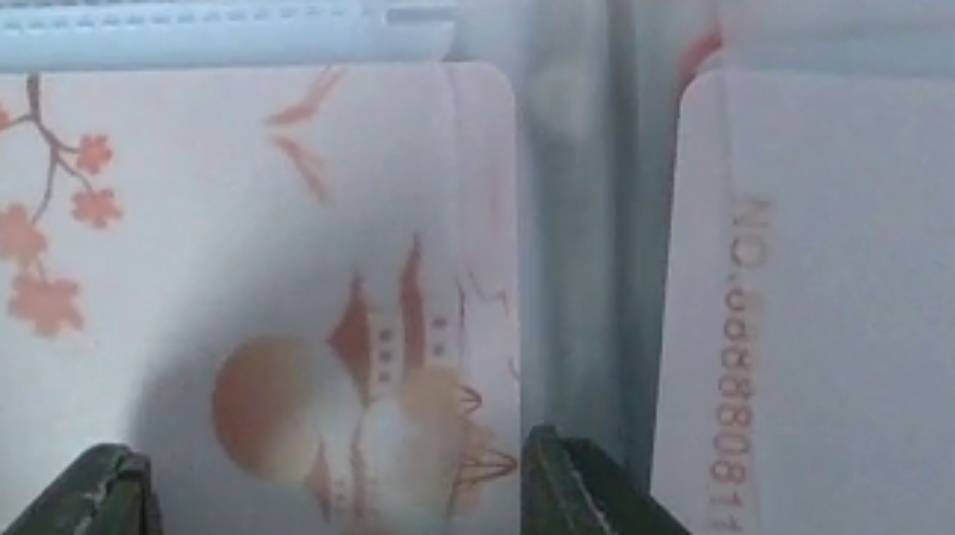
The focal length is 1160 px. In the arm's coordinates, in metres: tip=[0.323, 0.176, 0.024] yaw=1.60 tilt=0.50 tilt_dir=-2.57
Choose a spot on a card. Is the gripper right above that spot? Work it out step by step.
Card: at (235, 270)
Going straight down, the gripper lands at: (341, 508)
Error right in the image ≈ -0.008 m
Error up in the image ≈ 0.020 m
Image right, in the arm's axes = (cos(yaw), sin(yaw)) = (cos(1.60), sin(1.60)) = (-0.029, 1.000)
Image up, in the arm's axes = (-sin(yaw), cos(yaw)) = (-1.000, -0.029)
Move = error right × image right + error up × image up = -0.008 × (-0.029, 1.000) + 0.020 × (-1.000, -0.029) = (-0.020, -0.009) m
Goal = tip + move = (0.323, 0.176) + (-0.020, -0.009) = (0.303, 0.167) m
Distance to move = √((-0.020)² + (-0.009)²) = 0.022 m
Lined up (within 0.02 m)? 0.022 ≥ 0.02, so no
